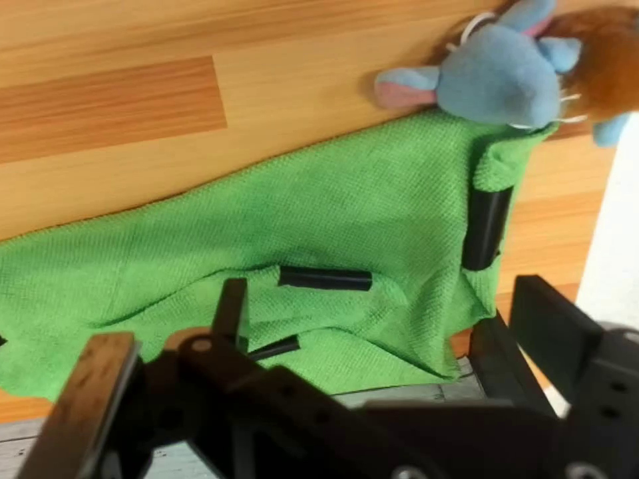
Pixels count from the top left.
the surface at (331, 282) z-depth (centimeters) = 23.6
the surface at (319, 308) z-depth (centimeters) = 25.0
the surface at (342, 332) z-depth (centimeters) = 26.3
